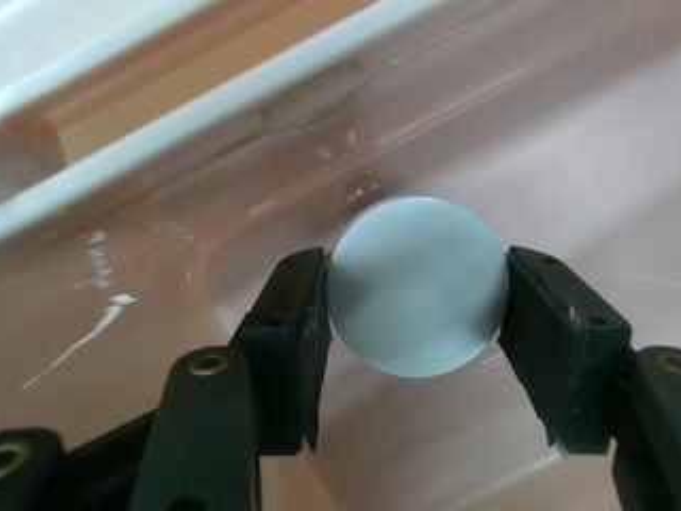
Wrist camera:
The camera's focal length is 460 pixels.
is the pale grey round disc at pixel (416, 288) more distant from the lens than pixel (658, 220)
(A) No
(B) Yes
(A) No
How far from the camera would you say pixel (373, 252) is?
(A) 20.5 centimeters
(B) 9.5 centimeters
(B) 9.5 centimeters
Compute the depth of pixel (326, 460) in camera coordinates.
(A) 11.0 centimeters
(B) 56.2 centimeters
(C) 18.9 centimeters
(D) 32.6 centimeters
(C) 18.9 centimeters
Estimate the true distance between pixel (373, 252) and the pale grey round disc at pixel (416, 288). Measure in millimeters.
12 millimeters
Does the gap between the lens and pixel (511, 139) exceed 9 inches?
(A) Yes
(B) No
(B) No
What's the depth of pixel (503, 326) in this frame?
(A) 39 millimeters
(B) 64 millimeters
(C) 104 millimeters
(C) 104 millimeters
